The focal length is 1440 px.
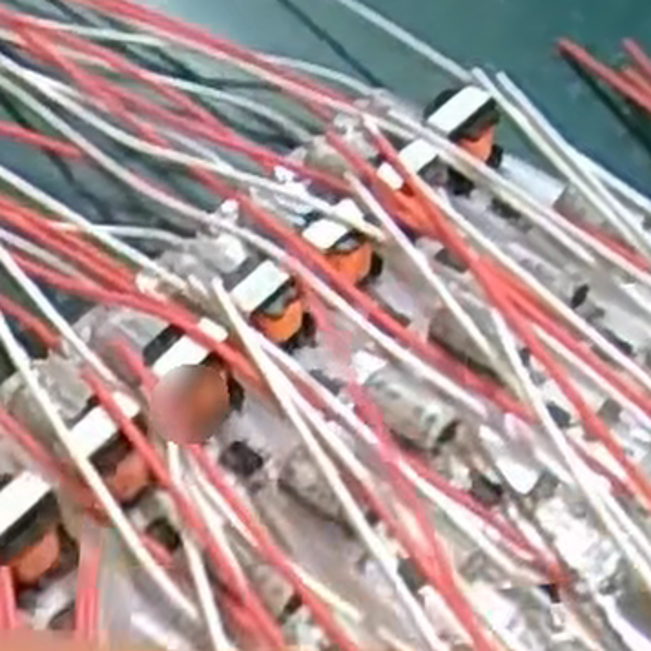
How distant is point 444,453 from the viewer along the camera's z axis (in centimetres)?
18.9

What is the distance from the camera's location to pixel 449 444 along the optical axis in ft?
0.62

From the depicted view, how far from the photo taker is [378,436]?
7.32 inches

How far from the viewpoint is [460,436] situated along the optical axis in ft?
0.62

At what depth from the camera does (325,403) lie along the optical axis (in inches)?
7.30
